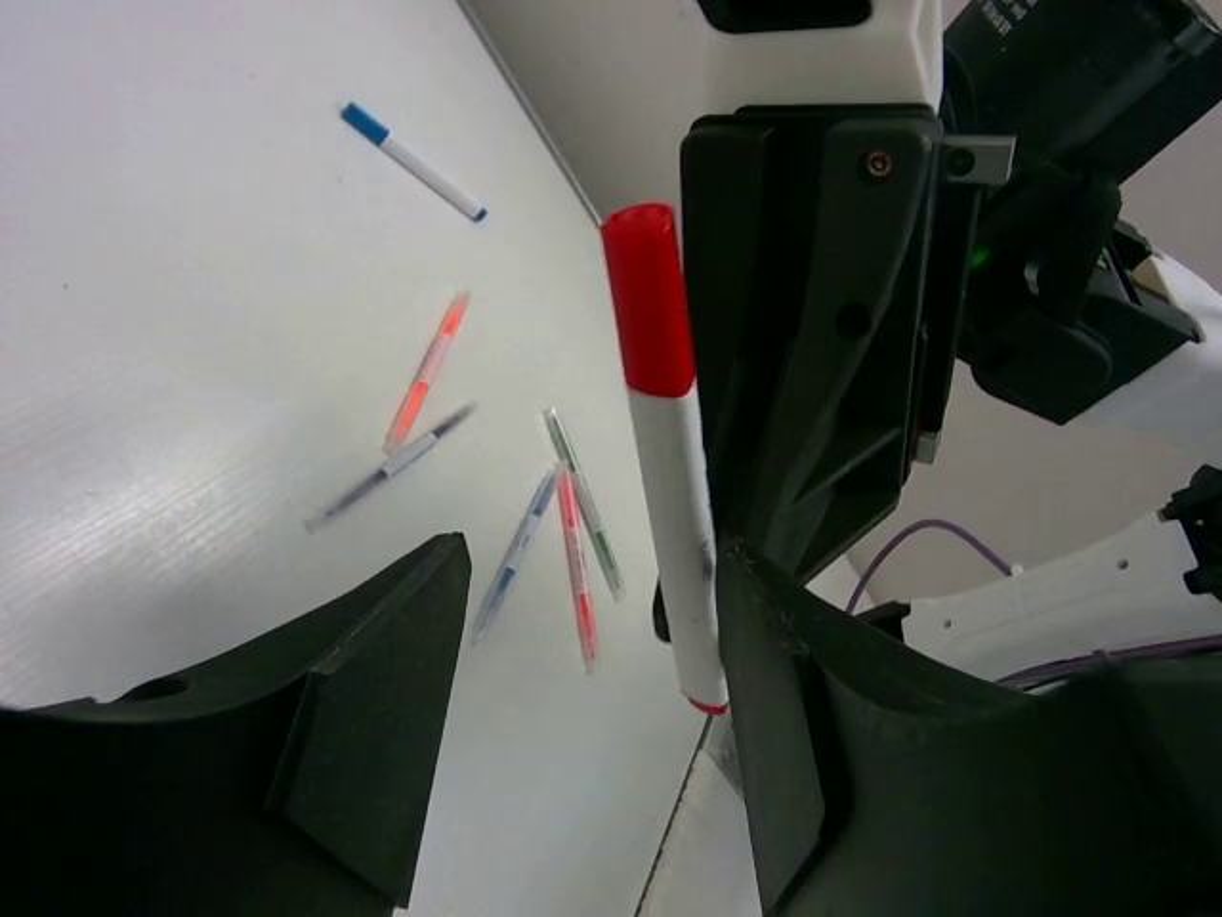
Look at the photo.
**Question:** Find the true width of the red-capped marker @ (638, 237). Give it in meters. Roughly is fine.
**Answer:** 0.01 meters

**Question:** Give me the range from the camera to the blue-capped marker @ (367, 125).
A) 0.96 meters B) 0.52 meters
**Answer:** B)

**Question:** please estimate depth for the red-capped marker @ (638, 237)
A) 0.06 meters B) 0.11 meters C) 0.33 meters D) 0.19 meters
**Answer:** B)

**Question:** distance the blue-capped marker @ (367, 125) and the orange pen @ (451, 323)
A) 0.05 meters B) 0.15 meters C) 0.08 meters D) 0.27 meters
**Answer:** B)

